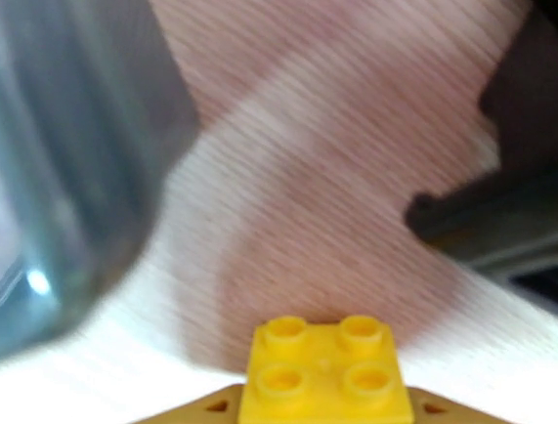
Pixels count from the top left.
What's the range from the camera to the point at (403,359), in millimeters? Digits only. 98
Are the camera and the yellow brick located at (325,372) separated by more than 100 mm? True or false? false
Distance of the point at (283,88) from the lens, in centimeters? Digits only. 7.7
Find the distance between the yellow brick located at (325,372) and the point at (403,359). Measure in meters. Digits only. 0.035
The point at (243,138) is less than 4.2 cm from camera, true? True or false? false
